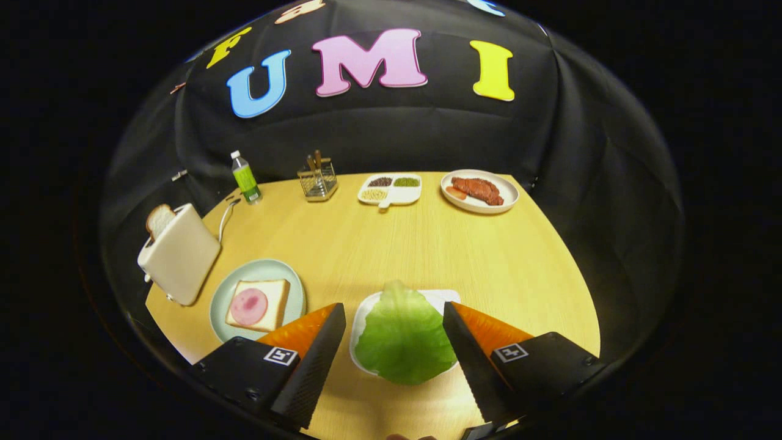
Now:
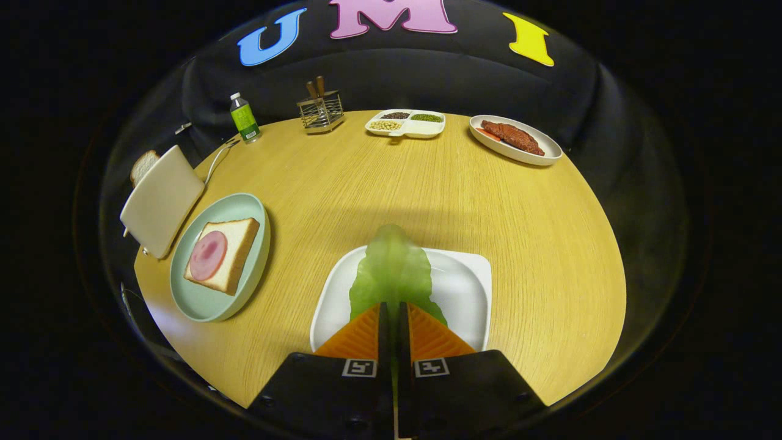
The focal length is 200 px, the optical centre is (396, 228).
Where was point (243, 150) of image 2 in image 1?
[249, 211]
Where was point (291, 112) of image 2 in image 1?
[286, 172]
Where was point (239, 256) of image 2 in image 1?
[280, 308]
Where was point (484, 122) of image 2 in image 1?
[453, 179]
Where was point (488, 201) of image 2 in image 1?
[458, 253]
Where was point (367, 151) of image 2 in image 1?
[363, 220]
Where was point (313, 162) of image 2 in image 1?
[320, 231]
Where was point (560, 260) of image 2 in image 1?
[518, 286]
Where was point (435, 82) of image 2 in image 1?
[410, 144]
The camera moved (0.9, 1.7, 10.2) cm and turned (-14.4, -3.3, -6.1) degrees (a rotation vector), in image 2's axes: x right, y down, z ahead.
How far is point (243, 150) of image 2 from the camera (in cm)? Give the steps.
In image 1: (249, 211)
Lens distortion: too large to triangulate
Estimated depth ~ 42.3 cm
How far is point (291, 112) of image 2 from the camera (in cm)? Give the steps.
In image 1: (286, 172)
Lens distortion: too large to triangulate
Estimated depth ~ 53.9 cm
